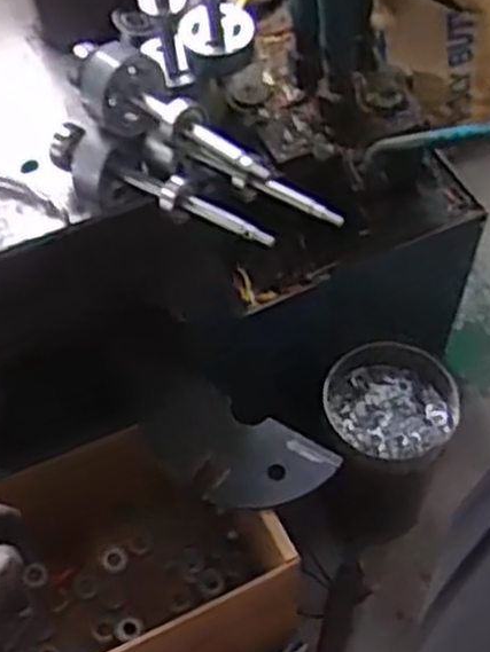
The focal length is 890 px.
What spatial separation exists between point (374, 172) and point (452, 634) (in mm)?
428

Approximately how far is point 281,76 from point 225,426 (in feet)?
1.05

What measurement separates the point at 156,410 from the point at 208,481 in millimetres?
82

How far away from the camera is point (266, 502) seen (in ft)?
2.56

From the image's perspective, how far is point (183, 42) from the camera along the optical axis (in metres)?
0.69

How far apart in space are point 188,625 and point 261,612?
0.07 m

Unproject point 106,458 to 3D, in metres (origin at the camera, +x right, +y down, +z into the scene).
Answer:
(-0.147, 0.144, 0.951)

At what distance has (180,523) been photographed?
0.94 meters

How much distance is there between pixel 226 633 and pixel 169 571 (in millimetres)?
114

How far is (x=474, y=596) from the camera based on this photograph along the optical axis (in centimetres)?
49.1

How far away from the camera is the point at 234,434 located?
2.647ft

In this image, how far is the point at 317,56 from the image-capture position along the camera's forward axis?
2.582ft

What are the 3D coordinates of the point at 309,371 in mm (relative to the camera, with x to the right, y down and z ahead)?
(61, 45, 831)

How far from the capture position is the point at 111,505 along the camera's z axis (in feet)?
3.13

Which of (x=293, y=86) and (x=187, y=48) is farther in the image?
(x=293, y=86)

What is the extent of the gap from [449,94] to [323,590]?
69.7cm

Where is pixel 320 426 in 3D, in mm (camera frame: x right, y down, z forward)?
(71, 95, 819)

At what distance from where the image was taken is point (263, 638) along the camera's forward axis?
33.72 inches

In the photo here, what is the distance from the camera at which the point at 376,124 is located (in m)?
0.83

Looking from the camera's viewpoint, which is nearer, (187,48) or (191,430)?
(187,48)
